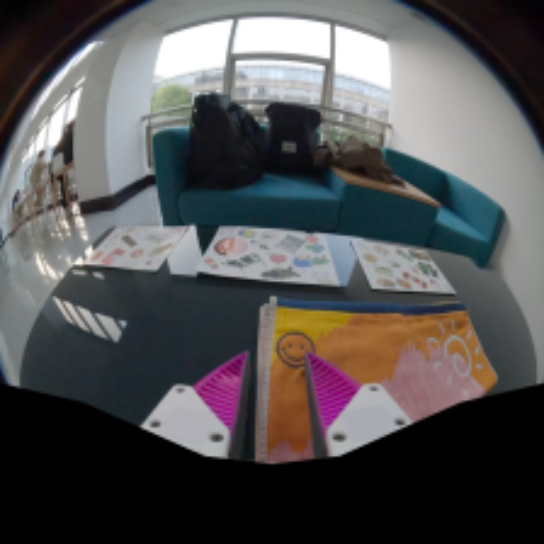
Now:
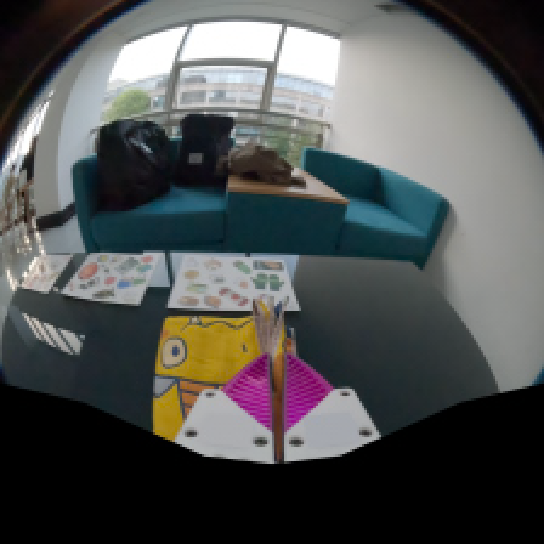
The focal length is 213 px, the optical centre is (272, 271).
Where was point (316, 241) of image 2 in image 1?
[414, 239]
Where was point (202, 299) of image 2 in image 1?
[395, 281]
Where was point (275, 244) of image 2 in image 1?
[382, 238]
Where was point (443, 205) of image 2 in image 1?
[500, 214]
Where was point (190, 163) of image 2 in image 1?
[284, 151]
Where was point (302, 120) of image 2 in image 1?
[363, 119]
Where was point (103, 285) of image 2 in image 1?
[270, 263]
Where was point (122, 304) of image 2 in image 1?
[315, 285]
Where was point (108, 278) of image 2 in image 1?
[272, 255]
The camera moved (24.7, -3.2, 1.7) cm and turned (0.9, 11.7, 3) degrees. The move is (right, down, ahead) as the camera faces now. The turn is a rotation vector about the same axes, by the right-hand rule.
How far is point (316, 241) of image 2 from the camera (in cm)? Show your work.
In image 1: (414, 239)
Lens distortion: too large to triangulate
Depth ~ 82.9 cm
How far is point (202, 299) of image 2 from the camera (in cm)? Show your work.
In image 1: (395, 281)
Lens distortion: too large to triangulate
Depth ~ 32.4 cm
